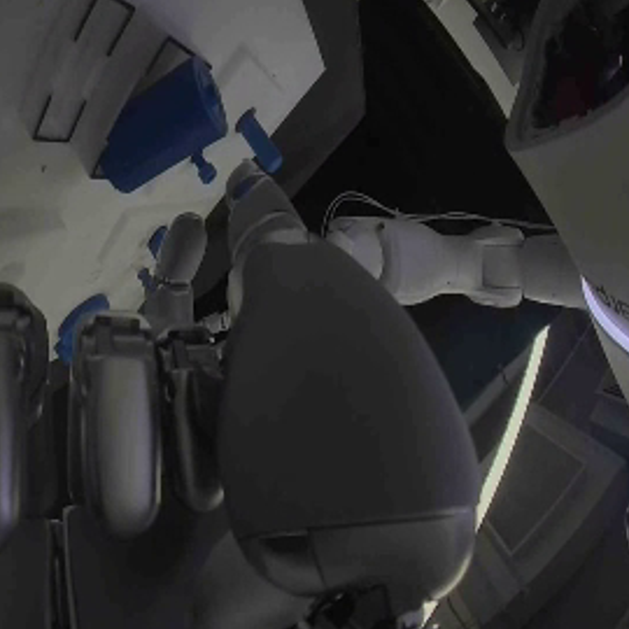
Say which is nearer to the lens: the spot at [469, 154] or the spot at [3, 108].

the spot at [3, 108]

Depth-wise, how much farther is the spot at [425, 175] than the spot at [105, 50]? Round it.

about 120 centimeters

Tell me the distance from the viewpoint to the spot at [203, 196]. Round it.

about 30 centimeters

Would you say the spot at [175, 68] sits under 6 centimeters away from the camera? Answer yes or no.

no

